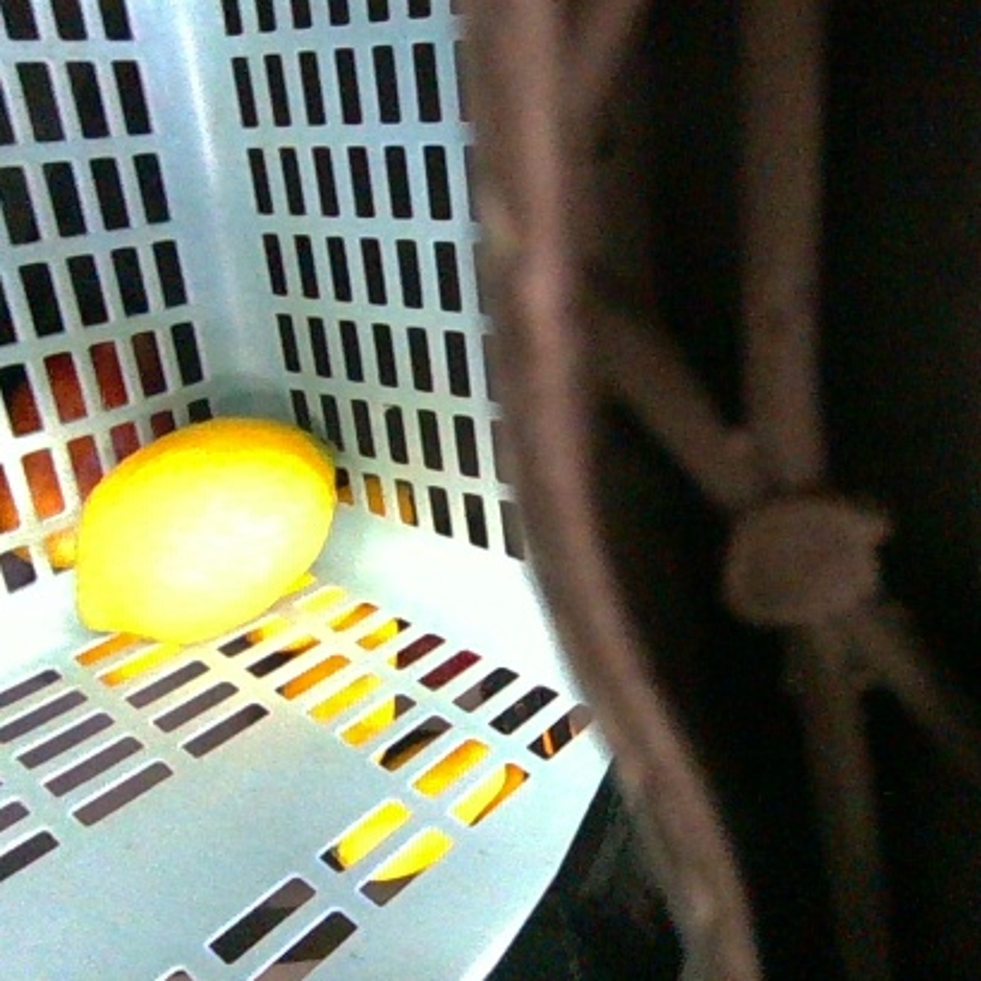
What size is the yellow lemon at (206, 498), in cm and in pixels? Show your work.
True size ≈ 6.7 cm
Opposite edges: (206, 422), (206, 640)
Apparent size = 640 - 422 = 218 px
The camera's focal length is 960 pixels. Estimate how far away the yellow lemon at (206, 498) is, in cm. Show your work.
Distance from the camera = focal length * true size / apparent size = 960 * 6.7 / 218 = 29.5 cm
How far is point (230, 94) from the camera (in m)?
0.284
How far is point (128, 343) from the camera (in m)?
0.289
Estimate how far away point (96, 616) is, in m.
0.288
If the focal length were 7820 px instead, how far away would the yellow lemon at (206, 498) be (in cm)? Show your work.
Distance from the camera = focal length * true size / apparent size = 7820 * 6.7 / 218 = 240.3 cm
